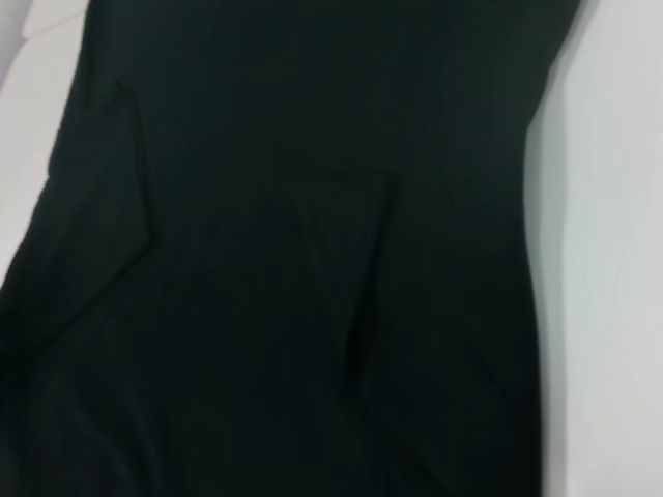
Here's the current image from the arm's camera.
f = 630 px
Depth reading at the spot at <142, 264>?
Answer: 0.413 m
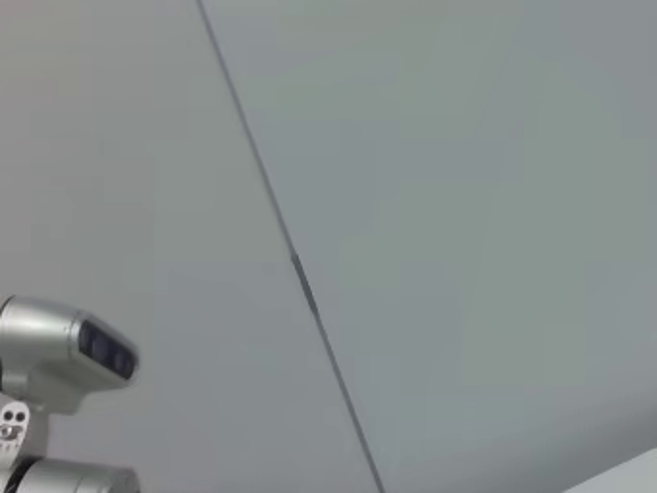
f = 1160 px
Depth reading at the spot at <384, 193>?
Answer: 0.843 m
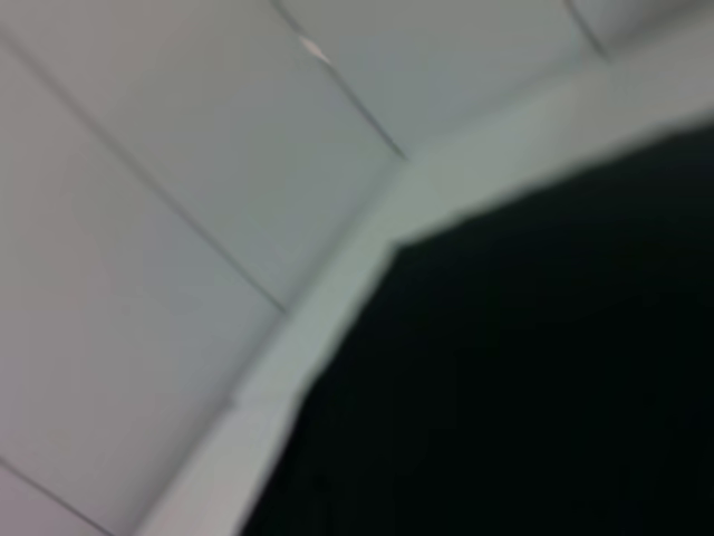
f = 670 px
Depth reading at the spot at <605, 53>?
Answer: 0.941 m
